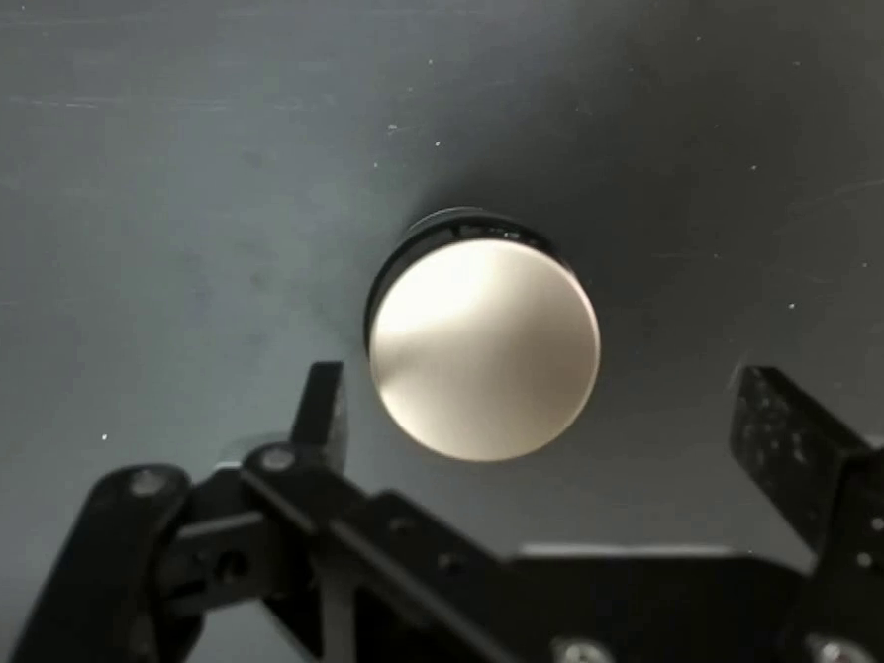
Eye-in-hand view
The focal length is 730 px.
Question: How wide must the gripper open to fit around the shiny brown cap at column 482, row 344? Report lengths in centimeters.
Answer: Just about 5.4 cm.

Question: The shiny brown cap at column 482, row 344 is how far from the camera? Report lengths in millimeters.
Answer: Approximately 170 mm.

